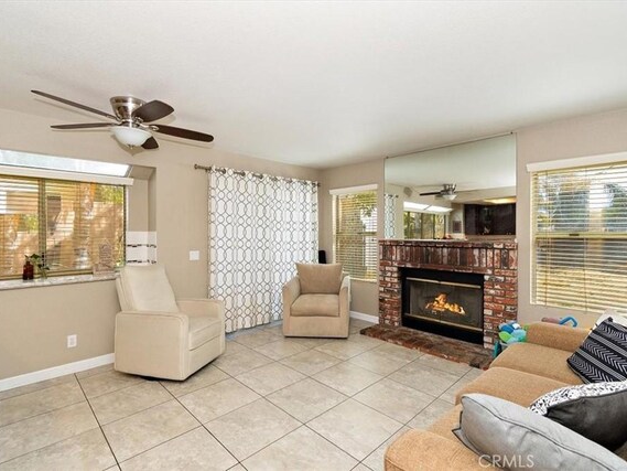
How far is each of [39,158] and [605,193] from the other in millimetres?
5504

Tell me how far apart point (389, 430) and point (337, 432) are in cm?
36

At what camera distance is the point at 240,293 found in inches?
175

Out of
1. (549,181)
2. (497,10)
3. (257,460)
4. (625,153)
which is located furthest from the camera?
(549,181)

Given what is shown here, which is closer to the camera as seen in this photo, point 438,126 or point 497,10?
point 497,10

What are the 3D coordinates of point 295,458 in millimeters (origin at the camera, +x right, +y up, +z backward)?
(-101, -1342, -1906)

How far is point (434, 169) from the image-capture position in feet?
13.3

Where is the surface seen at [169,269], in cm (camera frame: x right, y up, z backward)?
(-175, -42, -392)

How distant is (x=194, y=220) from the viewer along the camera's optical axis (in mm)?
4141

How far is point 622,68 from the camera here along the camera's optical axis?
81.5 inches

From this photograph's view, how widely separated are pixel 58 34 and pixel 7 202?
219 cm

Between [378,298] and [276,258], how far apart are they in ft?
5.46

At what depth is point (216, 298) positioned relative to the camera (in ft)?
13.7

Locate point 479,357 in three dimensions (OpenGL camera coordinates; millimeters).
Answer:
(1773, -1298, -3265)

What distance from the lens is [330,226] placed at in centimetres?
546

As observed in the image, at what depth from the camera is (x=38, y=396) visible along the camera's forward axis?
2779 millimetres

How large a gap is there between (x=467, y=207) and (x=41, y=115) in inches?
179

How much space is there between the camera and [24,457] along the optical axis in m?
2.01

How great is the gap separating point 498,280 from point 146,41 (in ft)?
12.5

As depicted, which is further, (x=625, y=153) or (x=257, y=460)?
(x=625, y=153)

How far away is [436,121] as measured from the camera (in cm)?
314

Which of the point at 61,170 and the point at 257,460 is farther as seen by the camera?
the point at 61,170

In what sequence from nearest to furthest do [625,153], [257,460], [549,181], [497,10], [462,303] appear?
[497,10] < [257,460] < [625,153] < [549,181] < [462,303]
